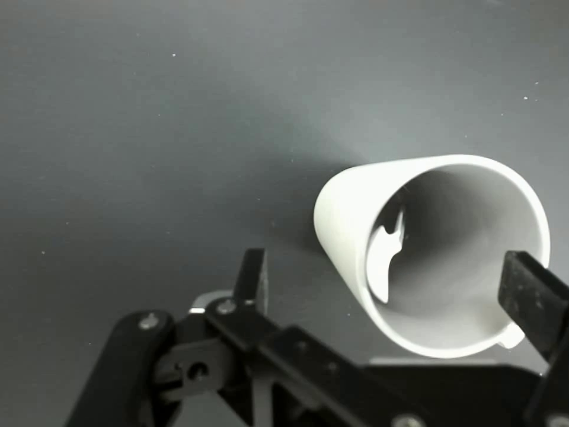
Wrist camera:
Q: The point at (x=565, y=401): less than 10 centimeters from camera? Write 1 for yes and 0 for no.
A: 1
Q: Distance, the mug at pixel (x=345, y=210) to the point at (x=345, y=124)?
A: 10.1 centimeters
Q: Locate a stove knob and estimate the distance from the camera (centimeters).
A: Not in view
Q: Does this frame include the table? Write 1 for yes and 0 for no.
A: 1
Q: Compute the depth of the point at (x=215, y=196) in camera coordinates.
A: 28.5 centimeters
